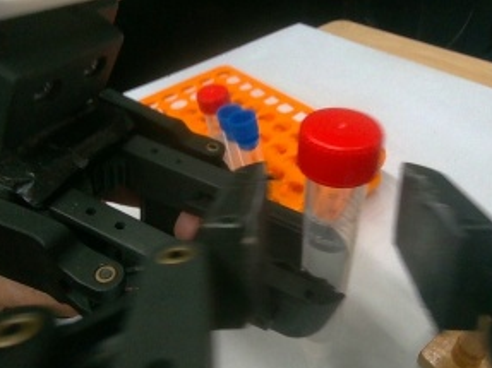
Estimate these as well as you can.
If the blue cap @ (242, 120) and the red cap @ (340, 134) swapped places, would the blue cap @ (242, 120) end up farther left in the picture?

no

Sweeping across the picture rightward, which of the blue cap @ (242, 120) or the red cap @ (340, 134) gets touched first?

the blue cap

